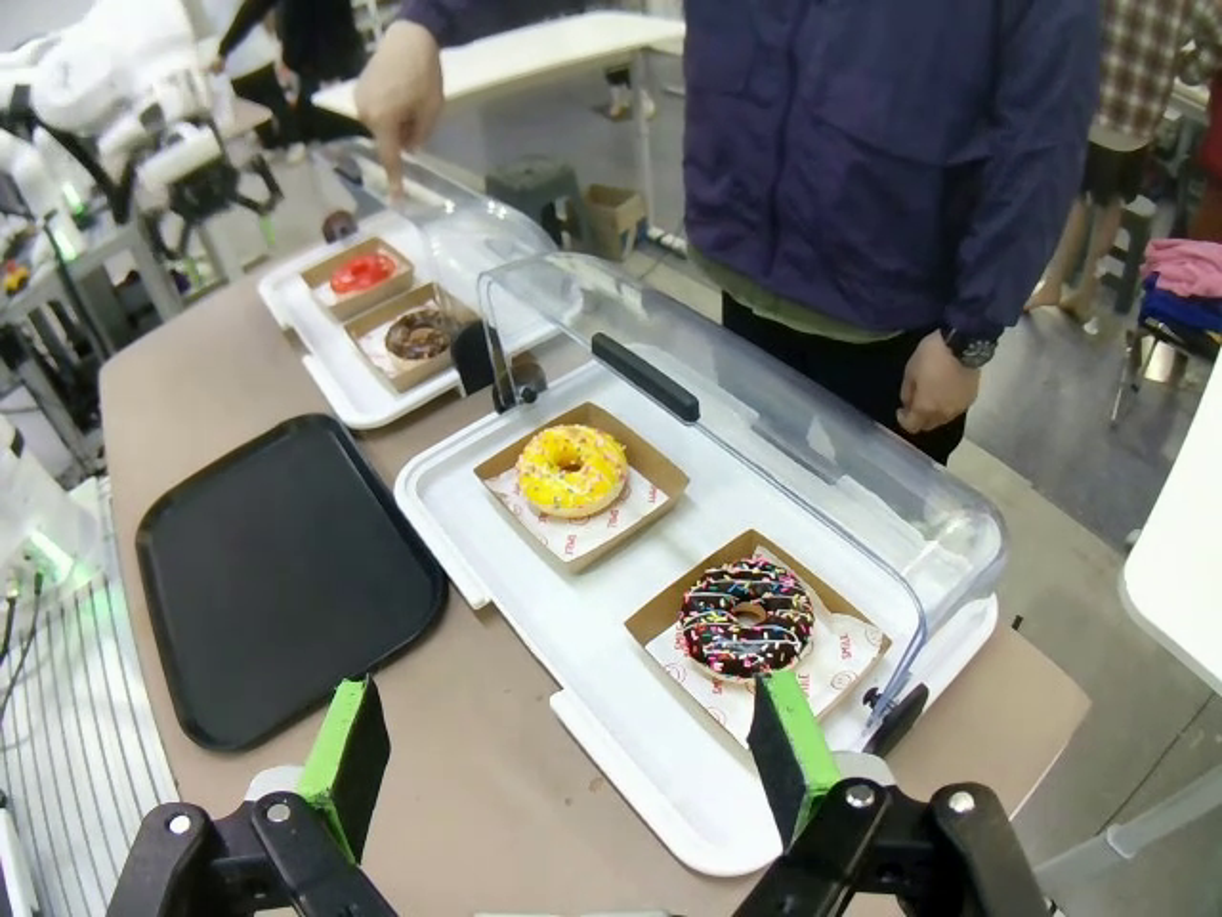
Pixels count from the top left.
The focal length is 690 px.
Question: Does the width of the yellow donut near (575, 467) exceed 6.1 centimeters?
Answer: Yes.

